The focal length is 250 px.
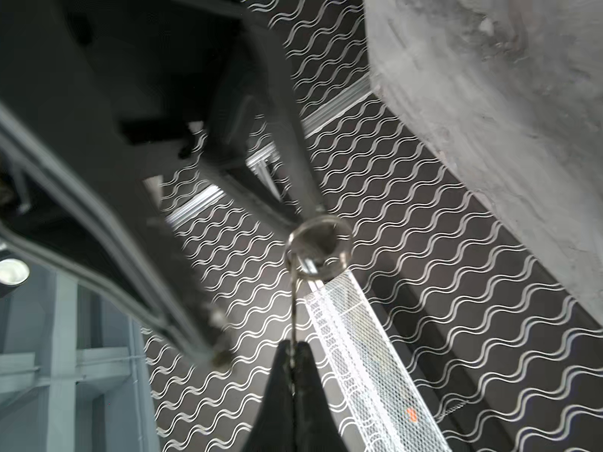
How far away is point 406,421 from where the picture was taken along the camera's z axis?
413 mm

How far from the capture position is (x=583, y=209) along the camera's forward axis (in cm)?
33.5

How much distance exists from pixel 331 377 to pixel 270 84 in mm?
596

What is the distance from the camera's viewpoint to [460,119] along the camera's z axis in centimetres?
44.7

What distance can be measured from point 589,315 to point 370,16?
2.197 feet

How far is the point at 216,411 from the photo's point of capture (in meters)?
0.628

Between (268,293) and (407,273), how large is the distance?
0.346 meters

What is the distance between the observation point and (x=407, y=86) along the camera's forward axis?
0.538 metres

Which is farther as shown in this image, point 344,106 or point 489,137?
point 344,106

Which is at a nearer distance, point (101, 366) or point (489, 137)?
point (489, 137)

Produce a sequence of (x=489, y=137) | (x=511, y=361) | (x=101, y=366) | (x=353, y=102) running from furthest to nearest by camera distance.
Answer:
(x=101, y=366) > (x=353, y=102) > (x=511, y=361) > (x=489, y=137)

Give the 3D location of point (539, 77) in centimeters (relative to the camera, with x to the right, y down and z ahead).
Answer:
(27.6, -16.1, 28.9)

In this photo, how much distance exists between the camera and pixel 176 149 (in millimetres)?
111

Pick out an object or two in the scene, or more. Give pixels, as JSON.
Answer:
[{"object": "key ring", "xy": [319, 247]}, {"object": "small silver key", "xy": [294, 309]}]

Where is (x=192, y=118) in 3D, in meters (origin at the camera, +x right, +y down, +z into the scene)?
(-0.049, -0.046, 0.111)

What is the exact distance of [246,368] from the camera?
2.082 feet

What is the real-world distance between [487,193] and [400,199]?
0.606 ft

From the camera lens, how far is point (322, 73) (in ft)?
2.196
